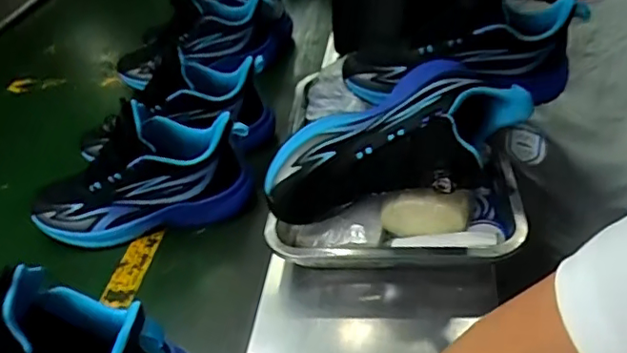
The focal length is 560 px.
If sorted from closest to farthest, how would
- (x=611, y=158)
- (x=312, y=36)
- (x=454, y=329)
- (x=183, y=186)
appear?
(x=454, y=329) < (x=183, y=186) < (x=611, y=158) < (x=312, y=36)

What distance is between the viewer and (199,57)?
106.5 centimetres

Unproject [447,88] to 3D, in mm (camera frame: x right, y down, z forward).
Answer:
(146, -96, 611)

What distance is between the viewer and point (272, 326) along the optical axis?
0.570 metres

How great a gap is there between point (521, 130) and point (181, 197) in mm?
415

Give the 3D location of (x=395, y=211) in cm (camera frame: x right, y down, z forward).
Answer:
(8.9, 3.8, 60.5)

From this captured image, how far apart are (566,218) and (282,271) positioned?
23.05 inches

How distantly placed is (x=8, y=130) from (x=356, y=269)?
74.2 cm

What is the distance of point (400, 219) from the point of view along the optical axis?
0.612 m

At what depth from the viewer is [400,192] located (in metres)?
0.583

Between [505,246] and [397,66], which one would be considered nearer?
[505,246]

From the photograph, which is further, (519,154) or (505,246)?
(519,154)

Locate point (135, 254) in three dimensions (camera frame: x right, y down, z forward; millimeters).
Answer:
(-226, 99, 710)

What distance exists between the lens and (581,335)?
0.246 meters

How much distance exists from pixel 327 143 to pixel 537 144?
24.1 cm

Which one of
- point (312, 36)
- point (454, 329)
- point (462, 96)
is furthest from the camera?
point (312, 36)

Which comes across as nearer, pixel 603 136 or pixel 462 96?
pixel 462 96

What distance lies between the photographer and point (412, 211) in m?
0.601

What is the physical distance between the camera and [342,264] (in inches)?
23.86

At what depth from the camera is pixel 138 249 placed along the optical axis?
717 millimetres

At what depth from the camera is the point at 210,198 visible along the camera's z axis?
0.707 metres

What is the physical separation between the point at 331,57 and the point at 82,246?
0.573 m

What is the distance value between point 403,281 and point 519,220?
5.44 inches
